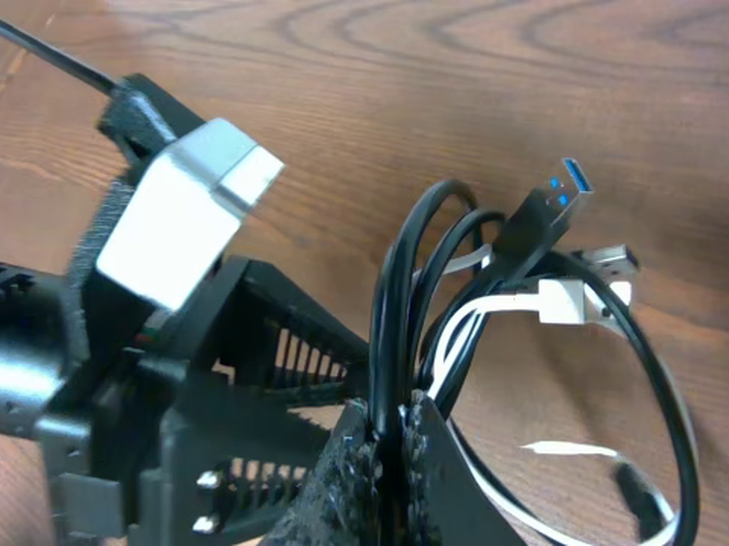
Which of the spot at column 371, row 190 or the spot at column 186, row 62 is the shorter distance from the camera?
the spot at column 371, row 190
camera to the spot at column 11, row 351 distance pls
about 15.2 cm
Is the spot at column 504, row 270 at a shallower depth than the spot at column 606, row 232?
yep
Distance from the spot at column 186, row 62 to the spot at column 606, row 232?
about 53.1 cm
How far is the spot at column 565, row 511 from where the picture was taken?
about 28.2 cm
